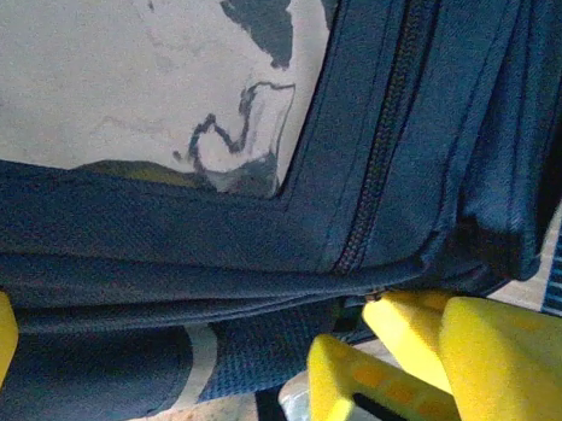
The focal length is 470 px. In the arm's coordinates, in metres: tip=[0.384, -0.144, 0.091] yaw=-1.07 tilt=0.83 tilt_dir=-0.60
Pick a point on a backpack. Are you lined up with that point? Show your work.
Backpack: pixel (134, 245)
Where the gripper would land if lowered straight down: (149, 281)
Error right in the picture ≈ -0.002 m
Error up in the picture ≈ 0.009 m
Picture right, in the arm's axes = (cos(yaw), sin(yaw)) = (cos(-1.07), sin(-1.07)) = (0.480, -0.877)
Picture up, in the arm's axes = (-sin(yaw), cos(yaw)) = (0.877, 0.480)
Move = error right × picture right + error up × picture up = -0.002 × (0.480, -0.877) + 0.009 × (0.877, 0.480) = (0.007, 0.006) m
New position = tip + move = (0.384, -0.144) + (0.007, 0.006) = (0.391, -0.138) m
Length of the move = √(0.007² + 0.006²) = 0.009 m
Lined up (within 0.02 m)? 0.009 < 0.02, so yes
